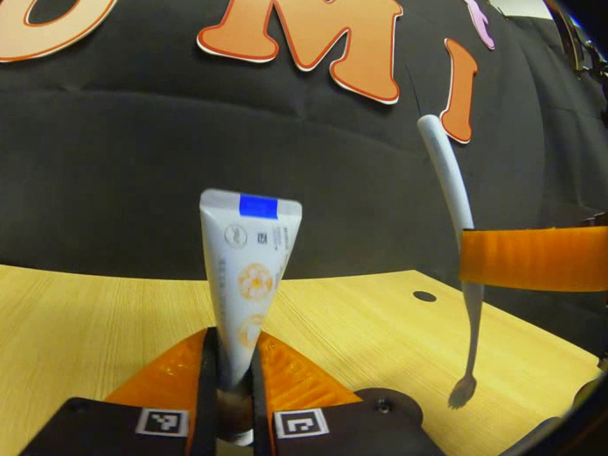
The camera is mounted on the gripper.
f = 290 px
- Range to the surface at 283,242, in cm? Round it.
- 9 cm.
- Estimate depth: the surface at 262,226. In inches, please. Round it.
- 3 in.
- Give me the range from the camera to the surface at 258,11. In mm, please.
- 311 mm.
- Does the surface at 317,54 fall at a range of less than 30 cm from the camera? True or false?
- False.
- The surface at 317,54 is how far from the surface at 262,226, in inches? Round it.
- 17 in.
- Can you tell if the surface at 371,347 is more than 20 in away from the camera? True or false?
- False.
